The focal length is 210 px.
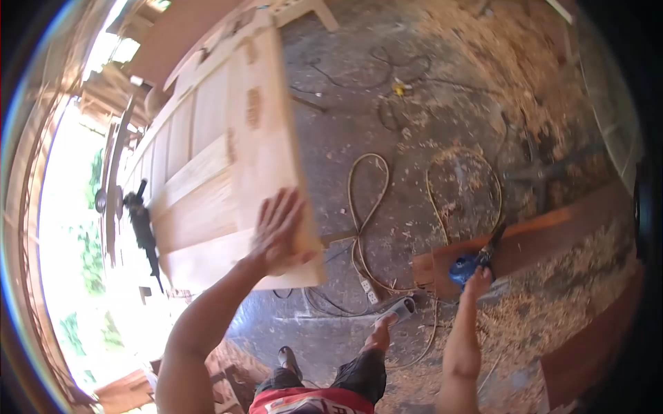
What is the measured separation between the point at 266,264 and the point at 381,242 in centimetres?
92.2

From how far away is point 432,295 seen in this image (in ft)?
3.311

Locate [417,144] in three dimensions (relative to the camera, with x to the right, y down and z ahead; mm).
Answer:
(527, -379, 1105)

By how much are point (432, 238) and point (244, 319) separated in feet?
5.405

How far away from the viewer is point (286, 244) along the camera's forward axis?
380 mm

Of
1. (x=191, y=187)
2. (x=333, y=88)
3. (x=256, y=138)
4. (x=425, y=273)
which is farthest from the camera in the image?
(x=333, y=88)

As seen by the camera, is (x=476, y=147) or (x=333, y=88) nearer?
(x=476, y=147)

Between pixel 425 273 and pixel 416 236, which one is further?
pixel 416 236

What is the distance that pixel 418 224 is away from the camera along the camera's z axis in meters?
1.091

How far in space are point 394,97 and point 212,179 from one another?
46.66 inches

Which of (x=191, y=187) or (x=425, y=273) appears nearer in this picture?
(x=191, y=187)

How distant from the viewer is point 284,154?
40.6 centimetres

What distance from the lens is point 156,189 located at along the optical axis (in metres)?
0.716

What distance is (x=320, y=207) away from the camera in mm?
1361

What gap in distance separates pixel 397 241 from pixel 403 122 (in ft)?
2.336

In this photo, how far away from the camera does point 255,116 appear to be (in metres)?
0.451

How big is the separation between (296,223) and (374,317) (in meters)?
1.071

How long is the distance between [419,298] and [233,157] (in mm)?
1130

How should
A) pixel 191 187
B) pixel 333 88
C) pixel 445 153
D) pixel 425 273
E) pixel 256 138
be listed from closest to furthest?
1. pixel 256 138
2. pixel 191 187
3. pixel 425 273
4. pixel 445 153
5. pixel 333 88

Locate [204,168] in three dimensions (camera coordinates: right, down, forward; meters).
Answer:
(-0.346, -0.119, 0.524)

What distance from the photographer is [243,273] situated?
1.096ft

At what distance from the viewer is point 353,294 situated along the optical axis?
4.015ft

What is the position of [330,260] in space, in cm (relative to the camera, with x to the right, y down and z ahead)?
(2.4, 30.6, 127.9)
